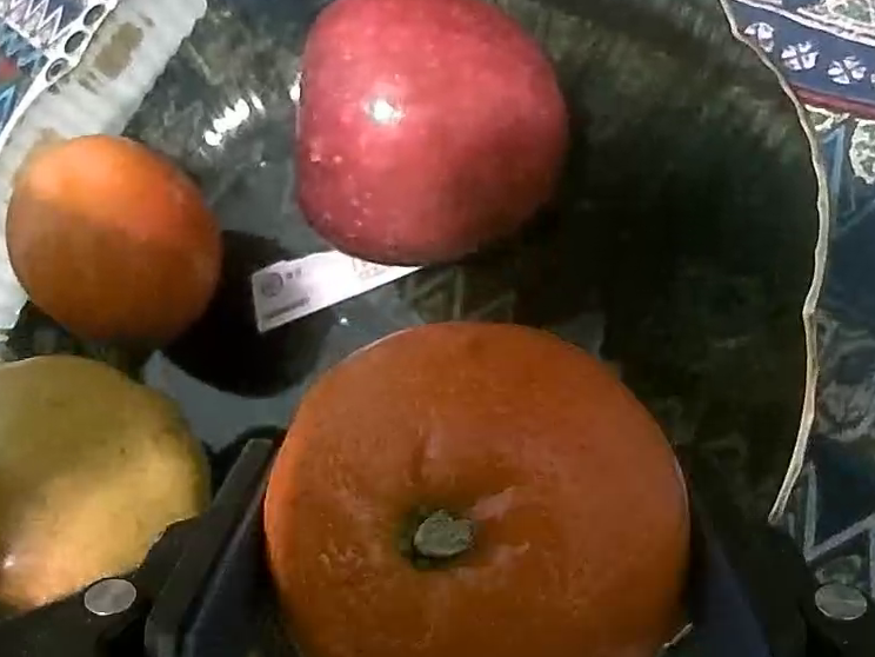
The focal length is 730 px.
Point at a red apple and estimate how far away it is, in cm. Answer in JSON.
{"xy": [429, 117], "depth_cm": 14.8}
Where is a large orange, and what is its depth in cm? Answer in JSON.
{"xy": [475, 510], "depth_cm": 7.9}
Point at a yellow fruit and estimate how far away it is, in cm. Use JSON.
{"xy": [37, 483], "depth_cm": 12.3}
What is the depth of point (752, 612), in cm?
7.1
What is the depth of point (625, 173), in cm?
17.2
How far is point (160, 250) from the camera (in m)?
0.177
